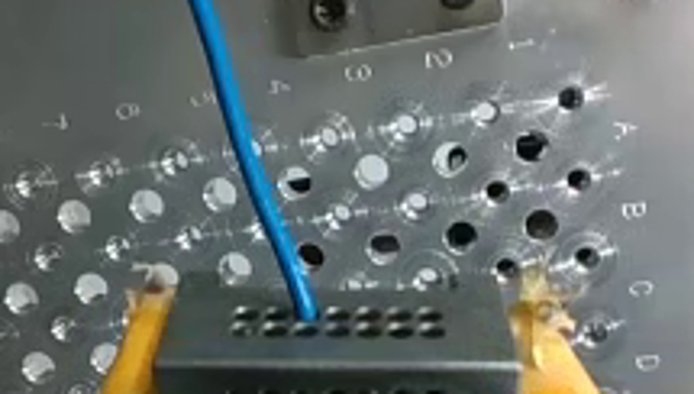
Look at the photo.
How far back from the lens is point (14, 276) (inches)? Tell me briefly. In camera coordinates, point (14, 276) has a depth of 10.3 in.
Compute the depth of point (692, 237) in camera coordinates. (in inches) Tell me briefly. In this image, the depth of point (692, 237) is roughly 9.6 in.
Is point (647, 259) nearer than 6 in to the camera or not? No.
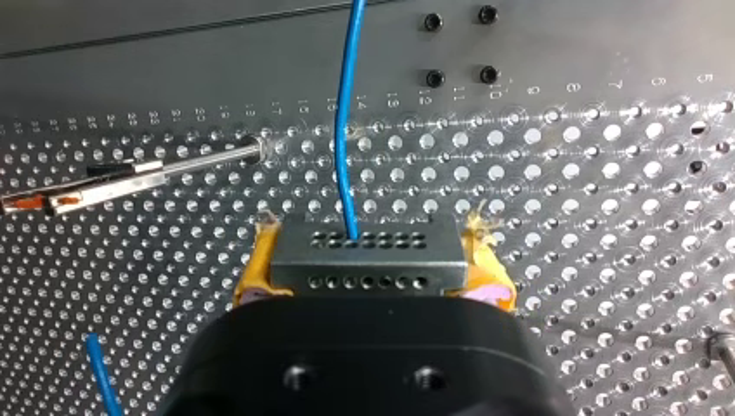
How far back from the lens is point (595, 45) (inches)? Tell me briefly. In camera coordinates, point (595, 45) has a depth of 10.6 in.
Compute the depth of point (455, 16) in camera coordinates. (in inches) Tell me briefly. In this image, the depth of point (455, 16) is roughly 11.3 in.
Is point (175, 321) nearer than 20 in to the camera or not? Yes.
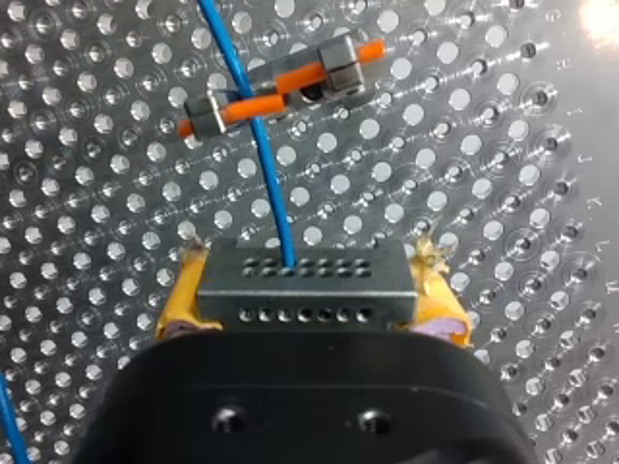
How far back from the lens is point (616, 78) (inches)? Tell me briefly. In camera coordinates, point (616, 78) has a depth of 9.5 in.
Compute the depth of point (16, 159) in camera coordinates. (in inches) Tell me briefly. In this image, the depth of point (16, 159) is roughly 11.5 in.
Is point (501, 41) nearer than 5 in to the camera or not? No.
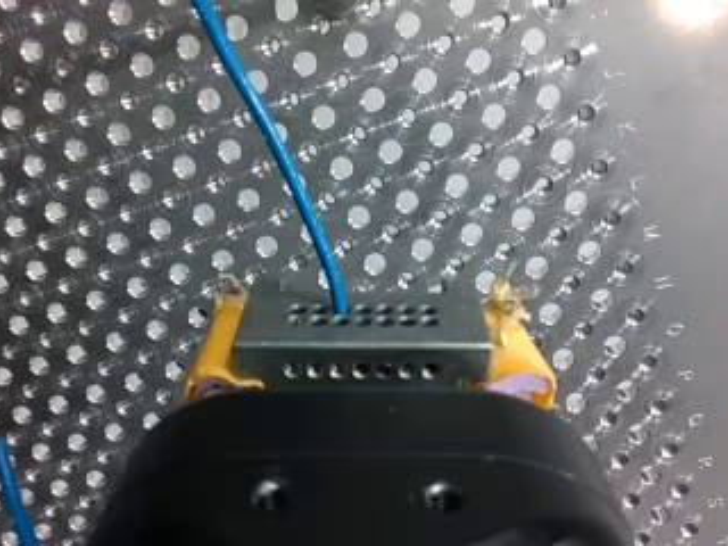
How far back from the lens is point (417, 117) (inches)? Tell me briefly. In camera coordinates, point (417, 117) has a depth of 10.1 in.
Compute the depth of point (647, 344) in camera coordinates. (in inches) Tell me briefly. In this image, the depth of point (647, 344) is roughly 10.6 in.
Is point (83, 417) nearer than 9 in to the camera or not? No.
